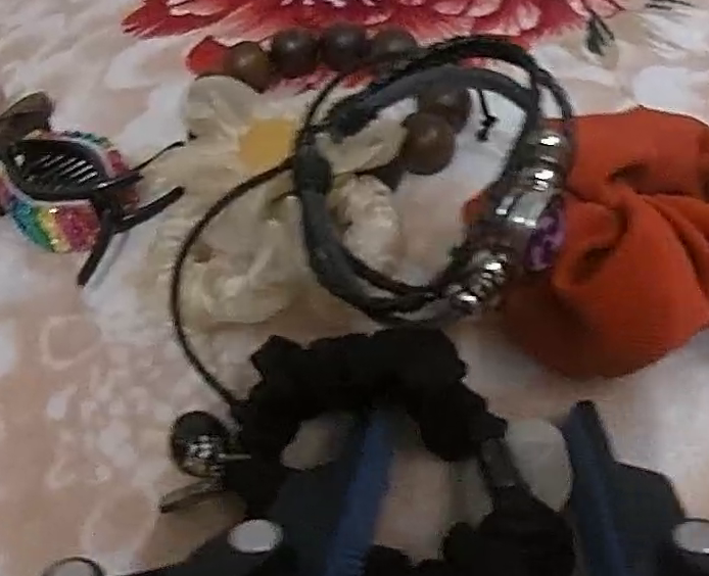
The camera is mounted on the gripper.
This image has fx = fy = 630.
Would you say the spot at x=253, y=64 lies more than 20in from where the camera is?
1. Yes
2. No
2
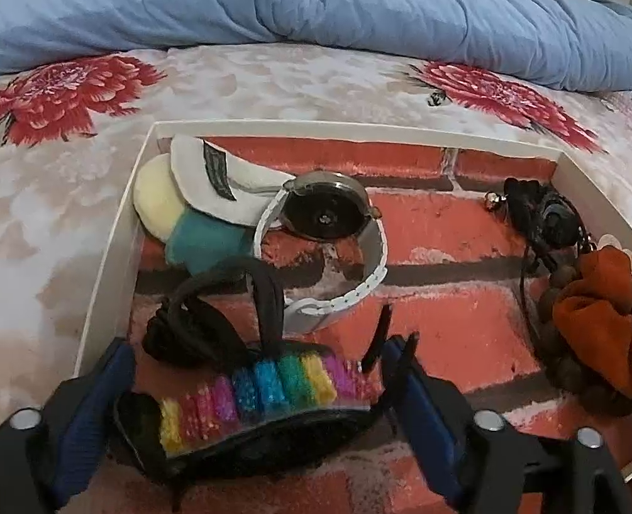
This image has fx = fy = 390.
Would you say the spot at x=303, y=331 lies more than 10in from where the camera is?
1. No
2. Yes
1
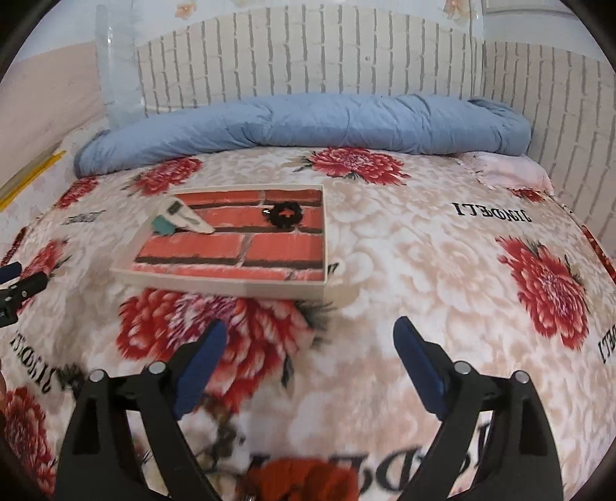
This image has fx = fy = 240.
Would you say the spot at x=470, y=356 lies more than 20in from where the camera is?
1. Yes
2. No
2
